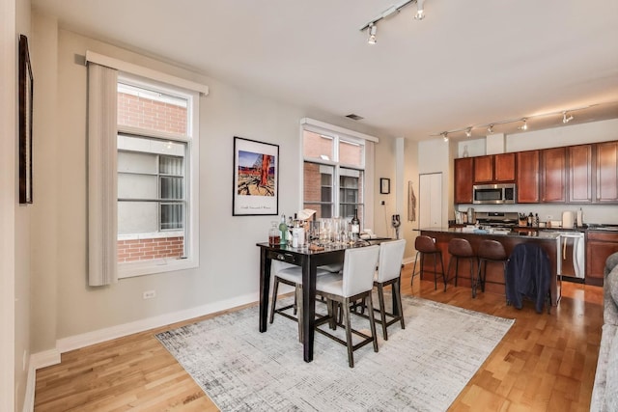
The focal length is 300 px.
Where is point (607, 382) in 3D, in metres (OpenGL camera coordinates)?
(1.06, -0.63, -1.07)

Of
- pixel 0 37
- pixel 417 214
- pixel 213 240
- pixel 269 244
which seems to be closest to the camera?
pixel 0 37

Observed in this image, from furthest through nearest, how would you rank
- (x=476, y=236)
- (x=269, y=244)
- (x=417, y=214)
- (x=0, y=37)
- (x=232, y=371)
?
(x=417, y=214) → (x=476, y=236) → (x=269, y=244) → (x=232, y=371) → (x=0, y=37)

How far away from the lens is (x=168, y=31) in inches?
101

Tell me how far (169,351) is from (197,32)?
2.75m

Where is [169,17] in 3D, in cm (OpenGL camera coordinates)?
(-110, 148, -237)

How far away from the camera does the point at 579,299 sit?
4020mm

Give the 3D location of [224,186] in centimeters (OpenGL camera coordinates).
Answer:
(-102, 23, -362)

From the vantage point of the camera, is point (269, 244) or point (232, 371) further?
point (269, 244)

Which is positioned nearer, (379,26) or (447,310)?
(379,26)

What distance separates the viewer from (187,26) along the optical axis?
2.48 meters

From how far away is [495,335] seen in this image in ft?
9.59

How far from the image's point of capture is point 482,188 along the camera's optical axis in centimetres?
615

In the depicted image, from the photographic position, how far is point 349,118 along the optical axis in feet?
16.7

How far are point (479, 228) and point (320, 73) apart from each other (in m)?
3.52

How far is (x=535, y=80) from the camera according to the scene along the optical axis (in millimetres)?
3443

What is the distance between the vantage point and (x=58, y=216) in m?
2.54

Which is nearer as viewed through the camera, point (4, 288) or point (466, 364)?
point (4, 288)

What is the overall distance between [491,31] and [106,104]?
3384 mm

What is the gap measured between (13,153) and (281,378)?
204 centimetres

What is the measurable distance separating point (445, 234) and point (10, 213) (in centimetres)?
501

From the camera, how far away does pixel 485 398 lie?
6.55 feet

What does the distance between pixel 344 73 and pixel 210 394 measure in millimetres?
3220
